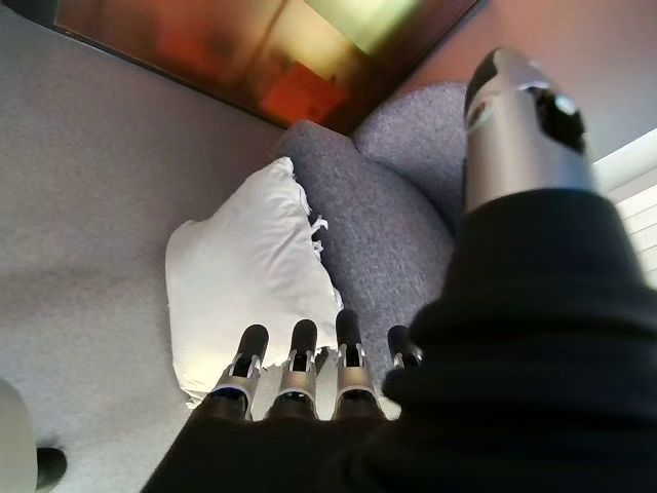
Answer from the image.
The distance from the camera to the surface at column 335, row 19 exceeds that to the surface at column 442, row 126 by 22.4 cm.
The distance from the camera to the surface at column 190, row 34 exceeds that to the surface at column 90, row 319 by 39.3 cm.
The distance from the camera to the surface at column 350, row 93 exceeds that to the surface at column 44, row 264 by 78.1 cm.
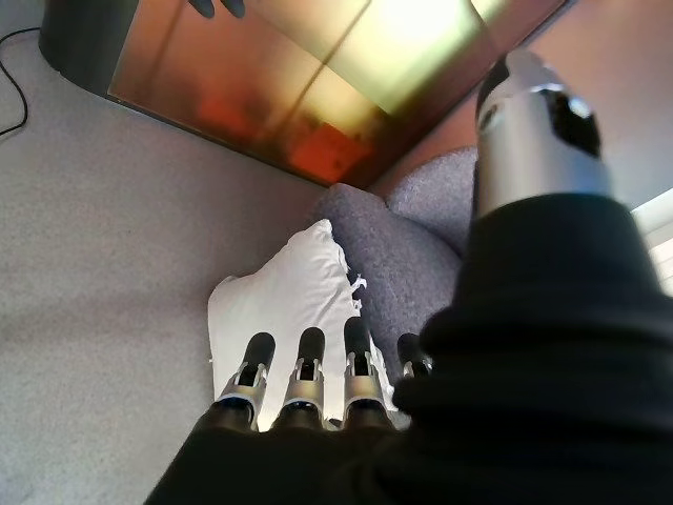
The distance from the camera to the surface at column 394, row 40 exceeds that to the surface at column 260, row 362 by 95.5 cm.
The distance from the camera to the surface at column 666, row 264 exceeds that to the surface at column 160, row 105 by 17.7 cm.
